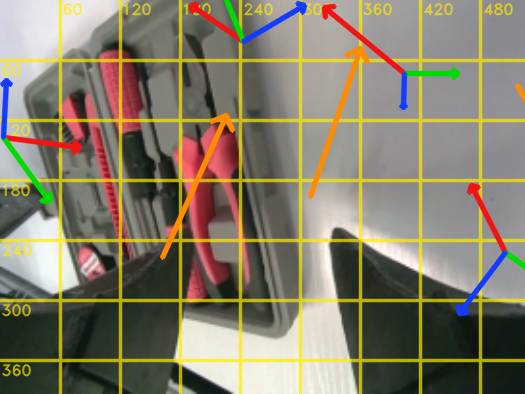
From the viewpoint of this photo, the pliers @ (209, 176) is 186 mm away.
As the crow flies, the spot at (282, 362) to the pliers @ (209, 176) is 131 mm.
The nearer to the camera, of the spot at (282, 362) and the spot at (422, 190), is the spot at (422, 190).
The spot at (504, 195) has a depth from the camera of 121 mm.
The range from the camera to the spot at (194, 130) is 178 mm.
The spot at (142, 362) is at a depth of 86 mm.
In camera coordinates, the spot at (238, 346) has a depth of 233 mm.
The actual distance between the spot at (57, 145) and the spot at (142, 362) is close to 285 mm.
